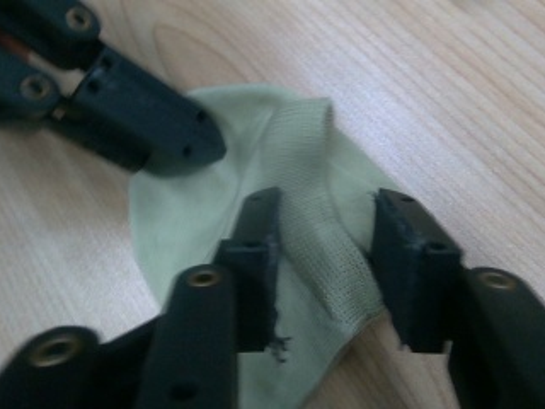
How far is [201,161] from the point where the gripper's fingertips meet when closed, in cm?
4.1

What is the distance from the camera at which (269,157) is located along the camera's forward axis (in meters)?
0.10

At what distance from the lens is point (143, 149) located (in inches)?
4.32

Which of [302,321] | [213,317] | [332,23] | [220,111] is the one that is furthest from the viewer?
[332,23]

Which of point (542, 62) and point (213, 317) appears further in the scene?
point (542, 62)

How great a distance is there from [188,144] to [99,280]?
0.05 meters

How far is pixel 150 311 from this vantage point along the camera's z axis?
0.374 feet

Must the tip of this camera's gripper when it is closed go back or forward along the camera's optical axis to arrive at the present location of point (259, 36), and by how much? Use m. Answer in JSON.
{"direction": "forward", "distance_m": 0.029}

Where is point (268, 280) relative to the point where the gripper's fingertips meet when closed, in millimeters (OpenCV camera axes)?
(-15, 9, -39)

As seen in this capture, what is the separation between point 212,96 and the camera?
11.3 centimetres

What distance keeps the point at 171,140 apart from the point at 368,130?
0.07 metres

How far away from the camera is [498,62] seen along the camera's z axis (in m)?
0.13

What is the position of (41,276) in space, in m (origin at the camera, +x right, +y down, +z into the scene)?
(-0.073, 0.023, 0.121)

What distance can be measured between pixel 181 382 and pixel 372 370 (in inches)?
2.83

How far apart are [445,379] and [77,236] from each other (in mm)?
120

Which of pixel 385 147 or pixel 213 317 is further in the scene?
pixel 385 147

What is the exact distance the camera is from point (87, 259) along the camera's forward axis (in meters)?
0.12

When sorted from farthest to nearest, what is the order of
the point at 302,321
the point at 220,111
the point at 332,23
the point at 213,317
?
the point at 332,23
the point at 220,111
the point at 302,321
the point at 213,317

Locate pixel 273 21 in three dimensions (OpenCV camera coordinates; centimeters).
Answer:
(0.1, -7.1, 14.3)

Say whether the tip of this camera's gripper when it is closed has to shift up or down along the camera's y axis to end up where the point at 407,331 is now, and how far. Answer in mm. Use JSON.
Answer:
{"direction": "down", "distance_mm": 19}

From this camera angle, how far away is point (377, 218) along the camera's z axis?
90mm

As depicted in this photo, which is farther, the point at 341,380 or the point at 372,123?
the point at 372,123

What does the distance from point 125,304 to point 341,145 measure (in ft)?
0.27

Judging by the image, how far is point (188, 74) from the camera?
13.9 cm

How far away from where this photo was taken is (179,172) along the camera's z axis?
0.360 ft

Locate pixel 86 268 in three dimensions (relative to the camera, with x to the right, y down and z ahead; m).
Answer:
(-0.059, 0.020, 0.120)

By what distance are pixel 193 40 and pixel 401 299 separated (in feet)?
0.40
